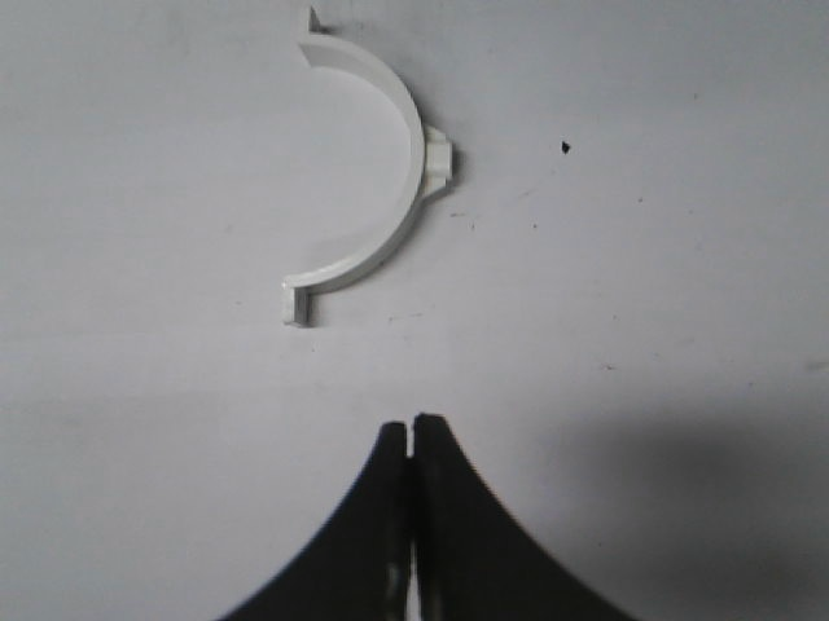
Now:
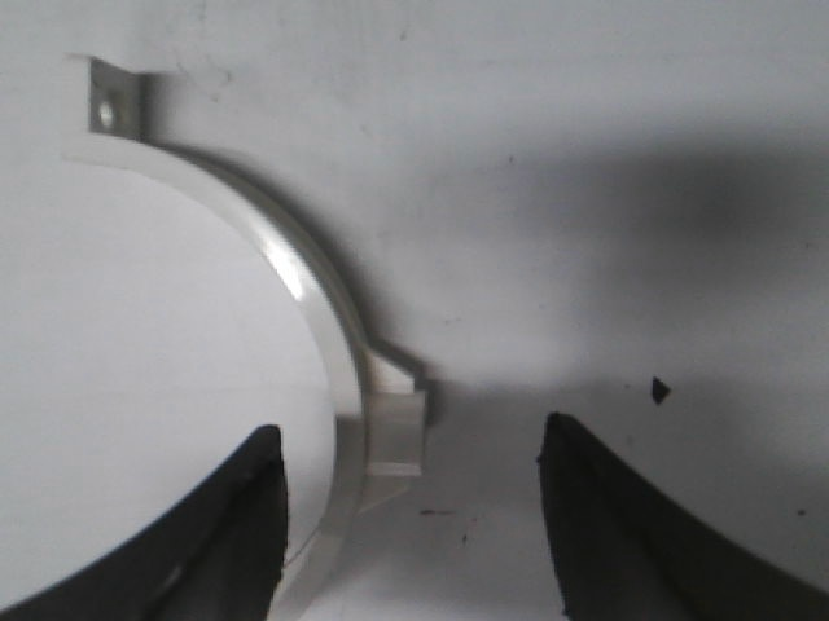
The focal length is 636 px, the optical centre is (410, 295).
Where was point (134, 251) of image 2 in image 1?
[313, 103]
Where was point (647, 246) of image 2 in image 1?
[559, 84]
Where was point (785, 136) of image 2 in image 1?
[619, 33]
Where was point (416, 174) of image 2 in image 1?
[448, 60]
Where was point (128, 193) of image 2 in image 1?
[313, 77]
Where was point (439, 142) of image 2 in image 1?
[459, 46]
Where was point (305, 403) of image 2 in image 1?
[393, 169]
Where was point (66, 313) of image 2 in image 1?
[278, 133]
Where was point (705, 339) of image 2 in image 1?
[590, 124]
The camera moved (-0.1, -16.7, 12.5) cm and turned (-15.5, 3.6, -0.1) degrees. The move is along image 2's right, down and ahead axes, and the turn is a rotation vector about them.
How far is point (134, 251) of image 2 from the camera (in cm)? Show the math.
Same point in image 1: (313, 103)
Lens distortion: small
Without the rotation = (313, 103) rotated by (15.5, -3.6, 0.1) degrees = (256, -111)
Parallax in y = -111 - 251 = -362 px
Pixels from centre = -111 - 295 = -406 px
Depth = (focal length * move down - pixels from centre * move ahead) / parallax = (636 * (-16.7) - (-406) * 12.5) / (-362) = (-10621.2 - (-5075)) / (-362) = -5546.2 / (-362) = 15.3 cm
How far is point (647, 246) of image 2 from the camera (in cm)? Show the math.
Same point in image 1: (559, 84)
Lens distortion: small
Without the rotation = (559, 84) rotated by (15.5, -3.6, 0.1) degrees = (536, -127)
Parallax in y = -127 - 246 = -373 px
Pixels from centre = -127 - 295 = -422 px
Depth = (focal length * move down - pixels from centre * move ahead) / parallax = (636 * (-16.7) - (-422) * 12.5) / (-373) = (-10621.2 - (-5275)) / (-373) = -5346.2 / (-373) = 14.3 cm
